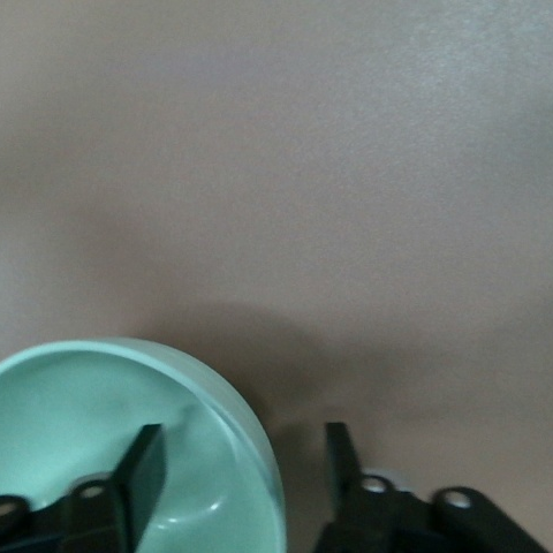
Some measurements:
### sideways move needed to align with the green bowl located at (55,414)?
0.074 m to the left

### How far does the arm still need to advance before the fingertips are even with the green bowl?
0.010 m

